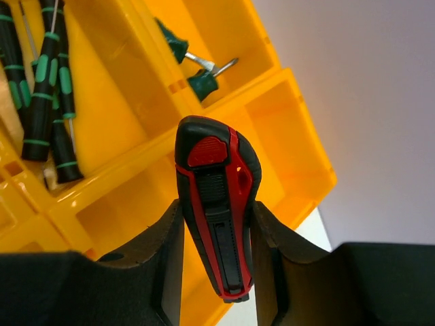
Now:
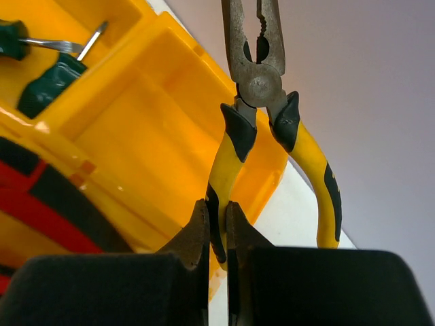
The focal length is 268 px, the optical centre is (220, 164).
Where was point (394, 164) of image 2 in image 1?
[401, 219]
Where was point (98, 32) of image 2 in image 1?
[230, 63]
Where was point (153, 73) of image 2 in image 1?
[251, 103]
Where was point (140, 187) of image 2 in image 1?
hidden
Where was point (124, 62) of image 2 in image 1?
[260, 91]
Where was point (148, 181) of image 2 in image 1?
hidden
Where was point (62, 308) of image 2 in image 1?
on the gripper
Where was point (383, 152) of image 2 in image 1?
[396, 208]
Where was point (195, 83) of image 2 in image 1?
[285, 120]
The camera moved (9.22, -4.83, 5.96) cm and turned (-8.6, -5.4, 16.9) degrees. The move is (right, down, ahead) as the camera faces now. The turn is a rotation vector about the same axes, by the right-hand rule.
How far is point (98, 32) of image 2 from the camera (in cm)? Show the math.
In image 1: (230, 63)
Lens distortion: small
Corrected for the turn = (230, 63) rotated by (8.6, 5.4, -16.9) degrees = (218, 12)
Shift in x = 218 − 98 = 120 px
Pixels from centre = 218 − 220 = -2 px
Depth = (focal length × move right − pixels from centre × move ahead) / shift = (268 × 9.22 − (-2) × 5.96) / 120 = (2470.96 − (-11.92)) / 120 = 2482.88 / 120 = 20.7 cm
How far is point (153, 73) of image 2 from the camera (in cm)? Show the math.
In image 1: (251, 103)
Lens distortion: small
Corrected for the turn = (251, 103) rotated by (8.6, 5.4, -16.9) degrees = (252, 48)
Shift in x = 252 − 153 = 99 px
Pixels from centre = 252 − 220 = 32 px
Depth = (focal length × move right − pixels from centre × move ahead) / shift = (268 × 9.22 − 32 × 5.96) / 99 = (2470.96 − 190.72) / 99 = 2280.24 / 99 = 23.0 cm
